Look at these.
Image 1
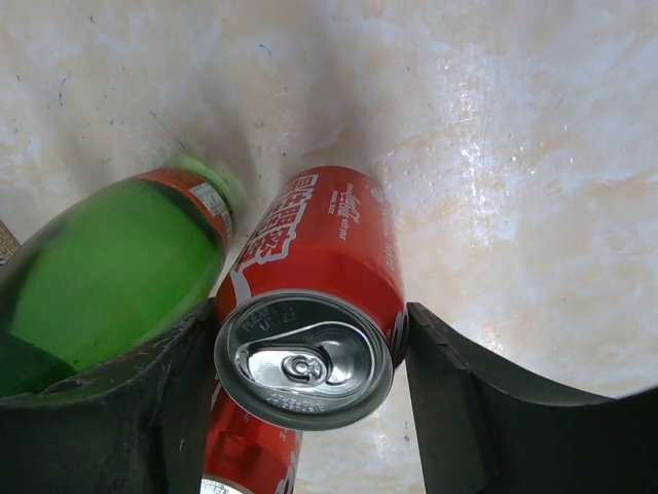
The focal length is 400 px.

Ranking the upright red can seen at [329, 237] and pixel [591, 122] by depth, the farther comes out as pixel [591, 122].
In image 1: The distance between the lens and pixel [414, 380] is 12.6 cm.
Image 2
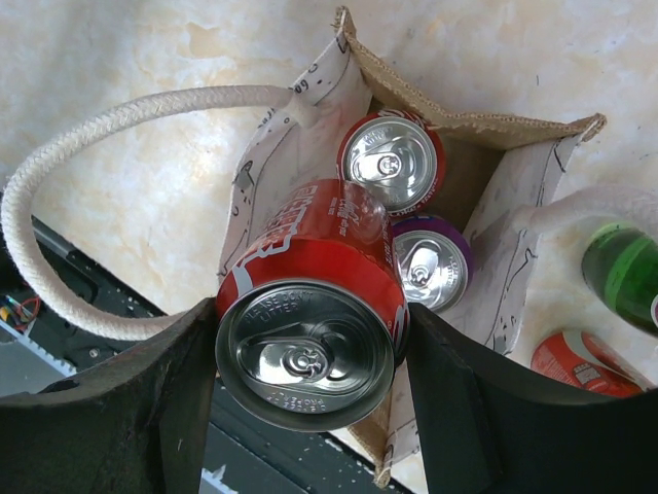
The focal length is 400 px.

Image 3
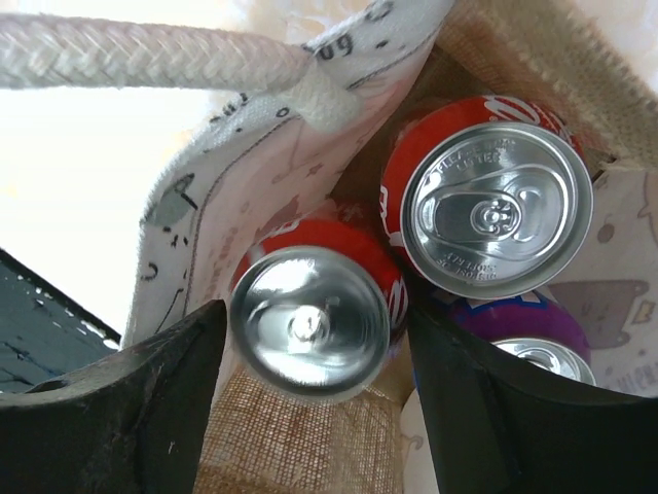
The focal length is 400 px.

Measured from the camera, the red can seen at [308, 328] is 12.3 cm away.
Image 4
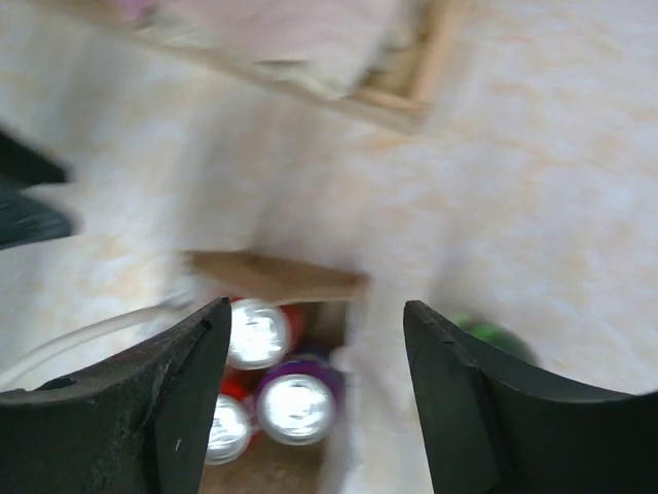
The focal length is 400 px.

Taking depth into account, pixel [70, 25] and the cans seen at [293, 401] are 47.1 cm apart.
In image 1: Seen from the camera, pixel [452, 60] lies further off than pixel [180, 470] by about 9.1 cm.
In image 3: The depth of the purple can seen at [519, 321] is 13.1 cm.
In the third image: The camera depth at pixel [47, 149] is 25.2 cm.
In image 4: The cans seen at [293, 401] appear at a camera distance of 30.3 cm.
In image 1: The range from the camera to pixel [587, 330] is 23.9 cm.
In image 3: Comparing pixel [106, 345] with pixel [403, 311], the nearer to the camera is pixel [403, 311].
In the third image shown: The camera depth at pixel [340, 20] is 20.5 cm.
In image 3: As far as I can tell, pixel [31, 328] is 30.4 cm from the camera.
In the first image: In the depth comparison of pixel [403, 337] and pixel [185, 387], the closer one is pixel [185, 387].
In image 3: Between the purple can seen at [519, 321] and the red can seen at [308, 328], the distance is 6.9 cm.
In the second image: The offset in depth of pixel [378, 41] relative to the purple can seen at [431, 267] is 9.0 cm.
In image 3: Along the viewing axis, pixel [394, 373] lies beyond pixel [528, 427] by 21.1 cm.
